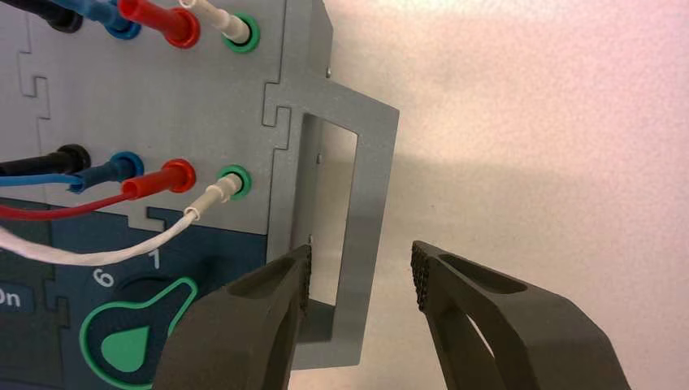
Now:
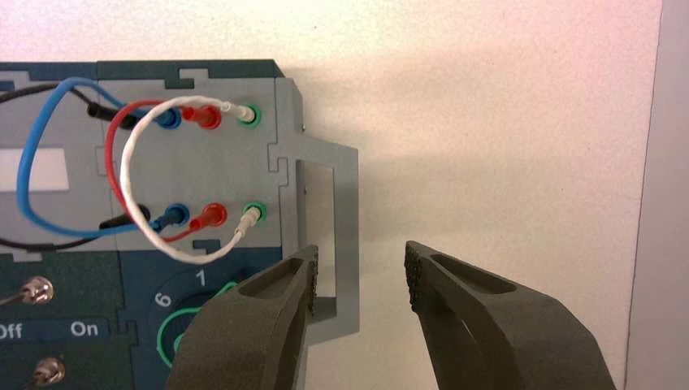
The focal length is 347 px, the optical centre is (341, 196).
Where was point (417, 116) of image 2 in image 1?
[664, 104]
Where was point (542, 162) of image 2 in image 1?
out of view
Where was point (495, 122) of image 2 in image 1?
out of view
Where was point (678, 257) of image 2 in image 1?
out of view
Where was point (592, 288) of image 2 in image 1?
out of view
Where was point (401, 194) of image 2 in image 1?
[606, 204]
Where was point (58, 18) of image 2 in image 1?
out of view
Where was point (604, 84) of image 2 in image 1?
out of view
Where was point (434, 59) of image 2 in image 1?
out of view
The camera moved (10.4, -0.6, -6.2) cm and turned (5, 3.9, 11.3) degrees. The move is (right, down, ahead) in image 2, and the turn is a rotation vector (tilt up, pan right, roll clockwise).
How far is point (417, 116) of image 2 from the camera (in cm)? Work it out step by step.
Same point in image 1: (664, 104)
Lens distortion: small
Without the rotation = (664, 104) rotated by (-5, -3.9, -11.3) degrees = (596, 86)
Shift in x = 596 − 417 = 179 px
Pixels from centre = 596 − 341 = 255 px
Depth = (focal length × move right − pixels from centre × move ahead) ÷ shift = (347 × 10.4 − 255 × (-6.2)) ÷ 179 = (3608.8 − (-1581)) ÷ 179 = 5189.8 ÷ 179 = 29.0 cm
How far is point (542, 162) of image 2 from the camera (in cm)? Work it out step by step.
Same point in image 1: out of view, so can't triangulate
Depth by eye ≈ 29.3 cm
